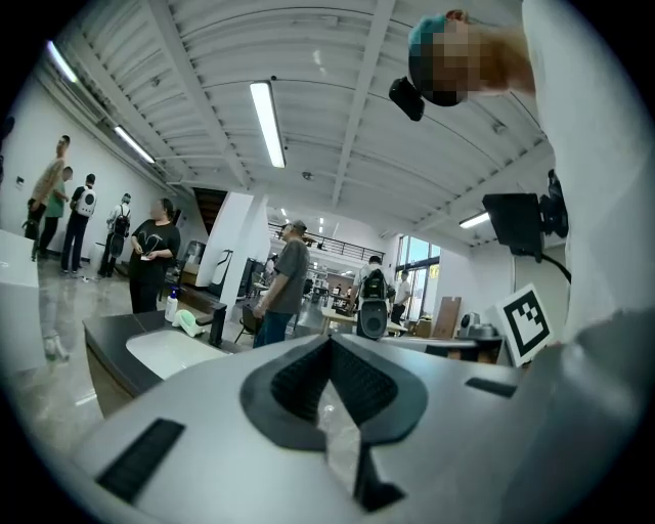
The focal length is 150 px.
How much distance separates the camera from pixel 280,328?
118.7 cm
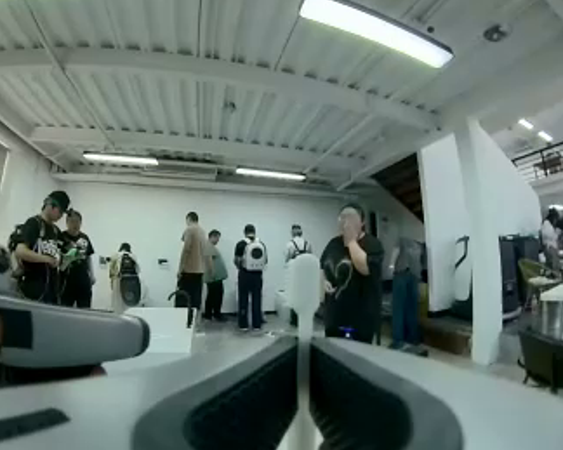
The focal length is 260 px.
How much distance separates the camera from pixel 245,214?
478.7 cm
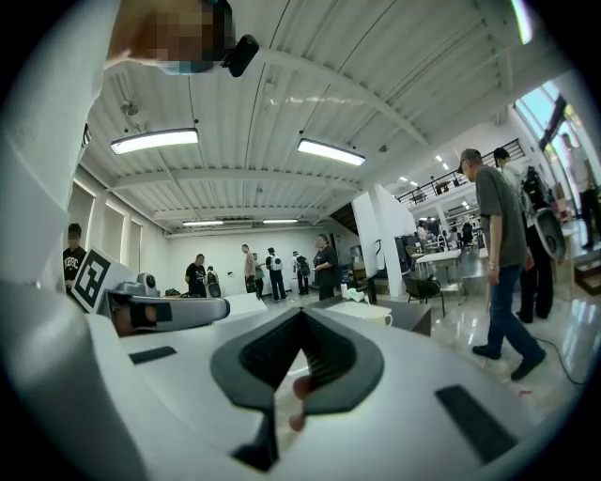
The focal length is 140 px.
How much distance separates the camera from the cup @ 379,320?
47.6 cm
